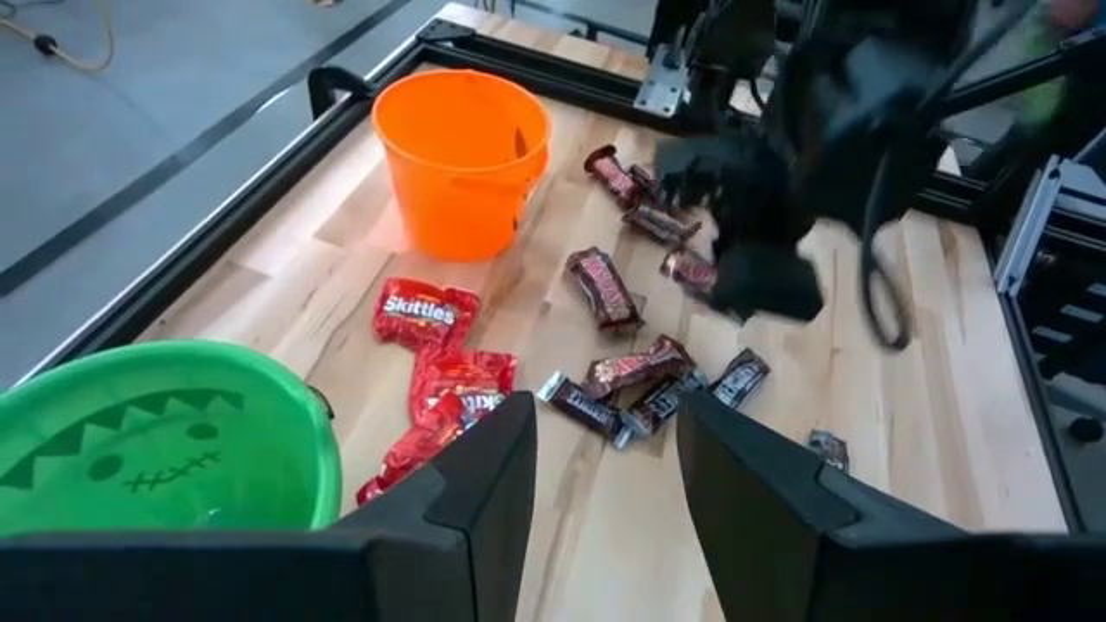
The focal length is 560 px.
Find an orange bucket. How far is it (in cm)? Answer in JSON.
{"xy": [462, 123], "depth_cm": 53.4}
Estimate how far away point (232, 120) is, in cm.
194.5
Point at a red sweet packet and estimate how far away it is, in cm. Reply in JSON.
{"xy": [424, 317], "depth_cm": 45.6}
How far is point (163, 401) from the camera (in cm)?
28.8
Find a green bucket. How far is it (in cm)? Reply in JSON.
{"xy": [166, 434], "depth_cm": 30.2}
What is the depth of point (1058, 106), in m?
0.582
